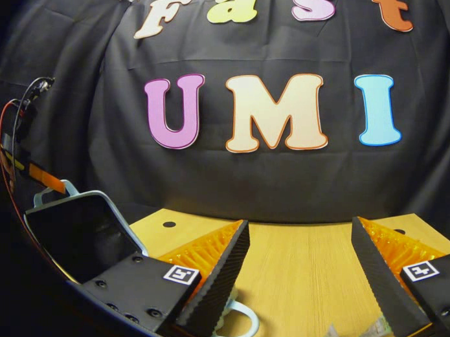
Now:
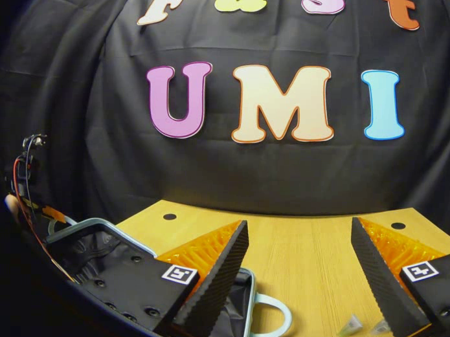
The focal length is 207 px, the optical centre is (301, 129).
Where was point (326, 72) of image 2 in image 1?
[318, 79]
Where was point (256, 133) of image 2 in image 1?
[249, 143]
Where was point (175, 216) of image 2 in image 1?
[174, 224]
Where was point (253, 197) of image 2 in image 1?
[250, 205]
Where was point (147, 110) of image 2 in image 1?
[146, 122]
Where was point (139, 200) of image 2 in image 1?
[141, 208]
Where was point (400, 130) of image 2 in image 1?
[397, 135]
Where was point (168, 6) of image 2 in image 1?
[163, 19]
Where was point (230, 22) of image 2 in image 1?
[223, 33]
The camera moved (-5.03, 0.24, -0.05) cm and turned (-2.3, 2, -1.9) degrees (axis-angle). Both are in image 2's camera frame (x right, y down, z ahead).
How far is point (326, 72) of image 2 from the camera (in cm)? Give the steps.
In image 1: (318, 79)
Lens distortion: too large to triangulate
Estimated depth ≈ 76.8 cm
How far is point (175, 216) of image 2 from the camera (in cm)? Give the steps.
In image 1: (174, 224)
Lens distortion: too large to triangulate
Estimated depth ≈ 61.5 cm
